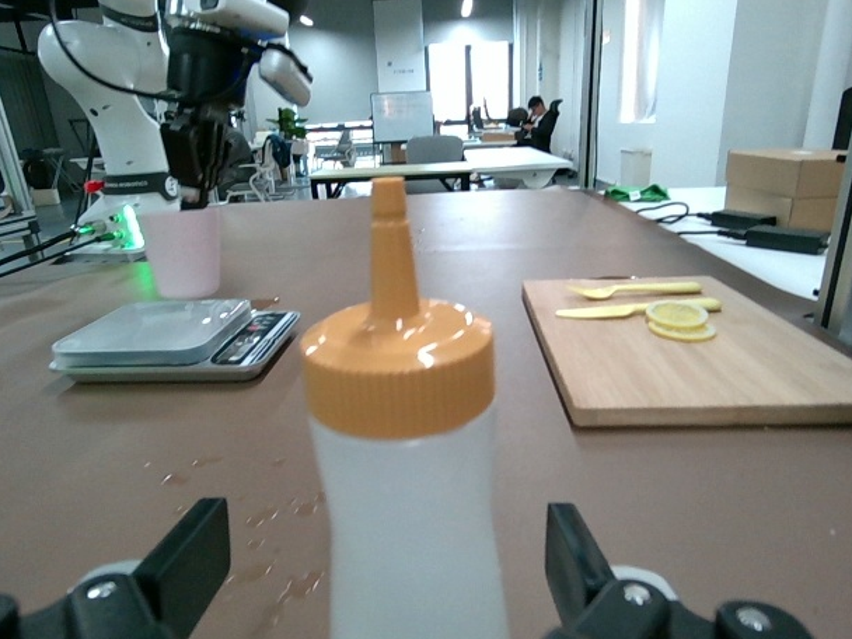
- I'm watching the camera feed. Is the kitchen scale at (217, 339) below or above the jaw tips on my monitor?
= above
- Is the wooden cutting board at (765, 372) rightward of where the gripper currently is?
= yes
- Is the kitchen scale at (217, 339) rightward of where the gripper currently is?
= no
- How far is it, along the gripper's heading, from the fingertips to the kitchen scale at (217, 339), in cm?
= 35.0
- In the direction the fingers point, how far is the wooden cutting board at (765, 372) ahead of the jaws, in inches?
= 10.3
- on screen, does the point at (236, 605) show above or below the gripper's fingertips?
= below
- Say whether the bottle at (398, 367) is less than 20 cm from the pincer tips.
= yes
